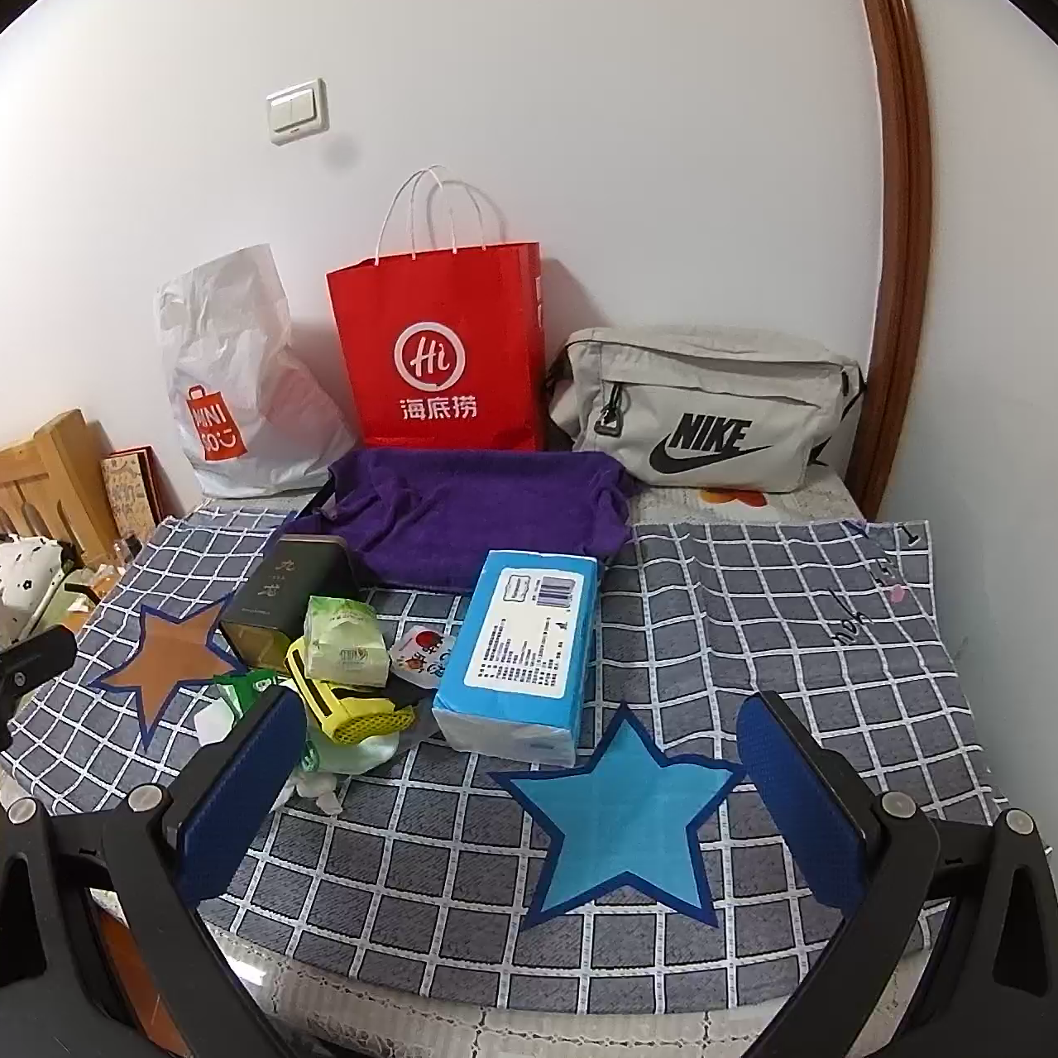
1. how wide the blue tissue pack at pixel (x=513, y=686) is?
9.1 centimetres
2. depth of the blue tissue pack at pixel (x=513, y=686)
31.1 centimetres
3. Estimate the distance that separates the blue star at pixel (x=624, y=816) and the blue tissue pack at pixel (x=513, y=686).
11.1 centimetres
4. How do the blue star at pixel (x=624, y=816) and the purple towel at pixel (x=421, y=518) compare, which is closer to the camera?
the blue star
